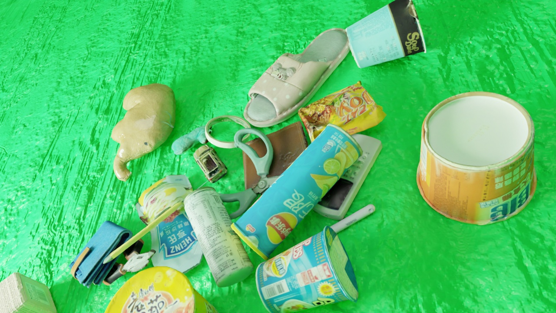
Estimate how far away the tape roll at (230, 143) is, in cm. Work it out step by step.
Edges: (204, 127), (251, 127)
Actual size: about 8.7 cm
Size in pixels = 251 - 204 = 47 px
Focal length: about 400 px
Distance from the camera = focal length * actual size / size in pixels = 400 * 8.7 / 47 = 74.0 cm
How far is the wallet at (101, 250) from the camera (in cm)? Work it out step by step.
Edges: (121, 226), (79, 282)
Actual size: about 11.8 cm
Size in pixels = sqrt((121 - 79)^2 + (282 - 226)^2) = 70 px
Distance from the camera = focal length * actual size / size in pixels = 400 * 11.8 / 70 = 67.4 cm
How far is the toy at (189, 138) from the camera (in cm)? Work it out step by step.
Edges: (171, 149), (205, 133)
Actual size: about 7.2 cm
Size in pixels = sqrt((205 - 171)^2 + (149 - 133)^2) = 38 px
Distance from the camera = focal length * actual size / size in pixels = 400 * 7.2 / 38 = 75.8 cm
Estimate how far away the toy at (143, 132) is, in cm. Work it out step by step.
Edges: (159, 83), (124, 181)
Actual size: about 21.7 cm
Size in pixels = sqrt((159 - 124)^2 + (181 - 83)^2) = 104 px
Distance from the camera = focal length * actual size / size in pixels = 400 * 21.7 / 104 = 83.5 cm
